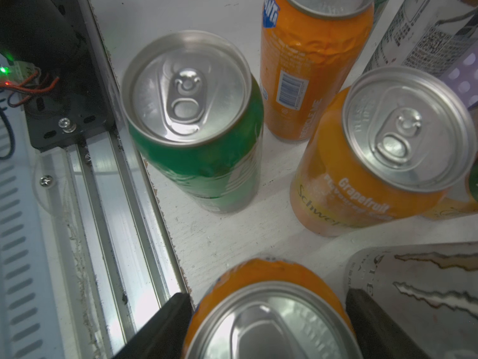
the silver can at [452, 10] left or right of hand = right
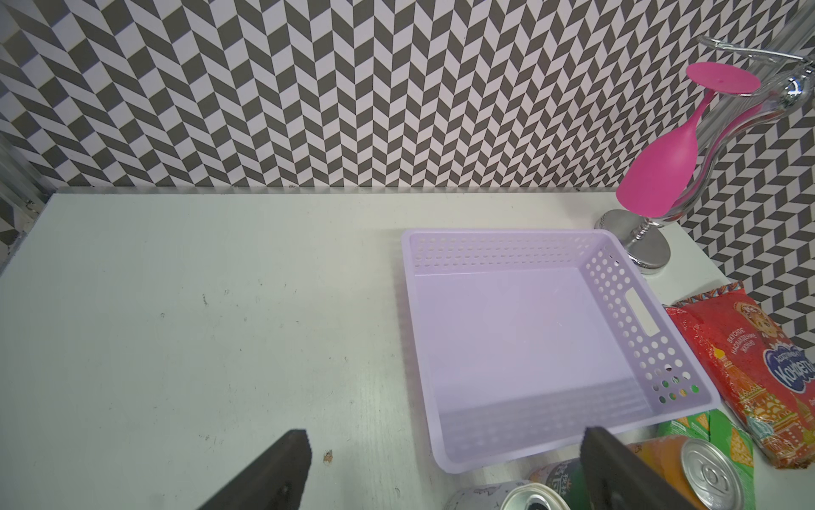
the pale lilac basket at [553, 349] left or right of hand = right
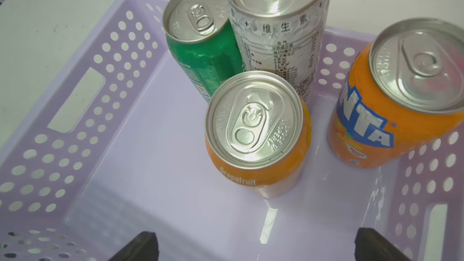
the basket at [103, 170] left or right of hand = left
